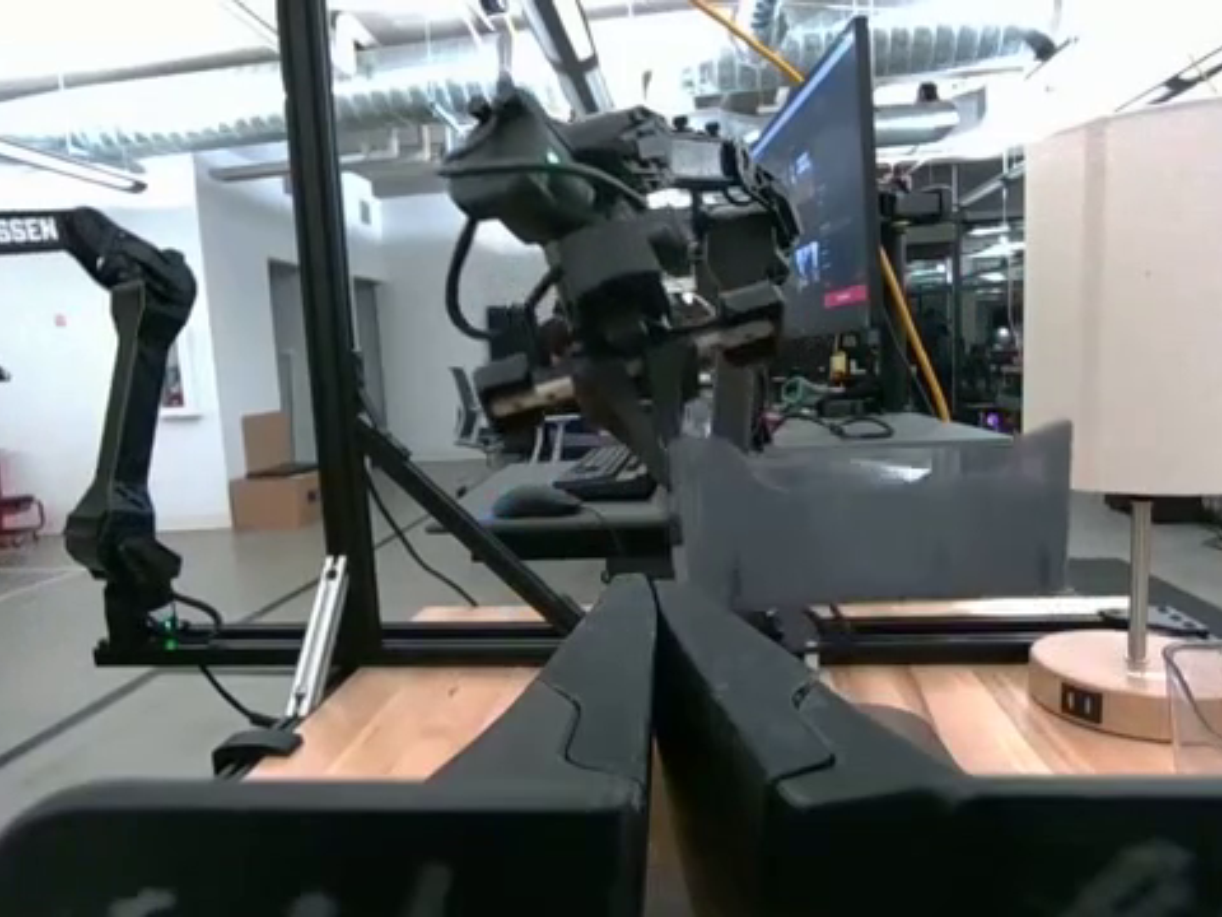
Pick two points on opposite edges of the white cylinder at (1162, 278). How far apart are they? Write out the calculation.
Actual size ≈ 23.8 cm
Opposite edges: (1159, 493), (1166, 106)
Size in the image = √((1166 - 1159)² + (493 - 106)²) = 387 px
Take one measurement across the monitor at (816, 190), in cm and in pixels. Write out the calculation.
Actual size ≈ 35.7 cm
Opposite edges: (811, 74), (824, 331)
Size in the image = √((824 - 811)² + (331 - 74)²) = 257 px
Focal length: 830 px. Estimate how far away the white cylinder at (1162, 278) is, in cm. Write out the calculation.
Distance from the camera = focal length · actual size / size in the image = 830 · 23.8 / 387 = 51.0 cm
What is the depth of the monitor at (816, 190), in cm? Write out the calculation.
Distance from the camera = focal length · actual size / size in the image = 830 · 35.7 / 257 = 115.3 cm
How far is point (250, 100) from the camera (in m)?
4.66
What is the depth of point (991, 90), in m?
4.66
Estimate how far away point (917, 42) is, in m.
4.24
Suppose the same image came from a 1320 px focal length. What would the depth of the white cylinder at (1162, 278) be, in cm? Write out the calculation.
Distance from the camera = focal length · actual size / size in the image = 1320 · 23.8 / 387 = 81.2 cm
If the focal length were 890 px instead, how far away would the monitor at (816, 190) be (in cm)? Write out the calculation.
Distance from the camera = focal length · actual size / size in the image = 890 · 35.7 / 257 = 123.6 cm
